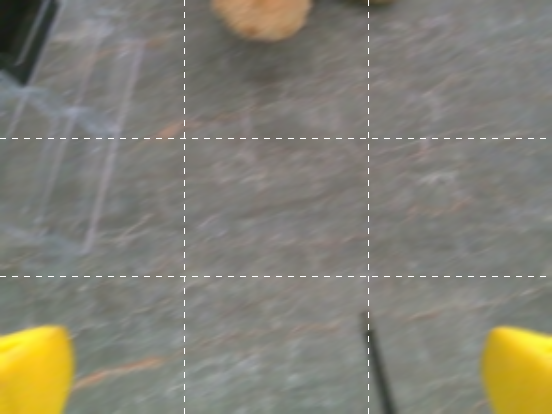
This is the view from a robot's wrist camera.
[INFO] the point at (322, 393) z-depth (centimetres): 24.2
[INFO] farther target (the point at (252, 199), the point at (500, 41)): point at (500, 41)
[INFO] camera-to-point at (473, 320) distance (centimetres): 25.4
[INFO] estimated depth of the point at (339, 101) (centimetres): 32.5
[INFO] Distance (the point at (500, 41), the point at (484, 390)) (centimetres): 27.6
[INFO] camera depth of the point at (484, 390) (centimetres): 23.8
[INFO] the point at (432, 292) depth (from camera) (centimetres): 26.2
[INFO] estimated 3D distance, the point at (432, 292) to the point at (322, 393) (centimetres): 9.2
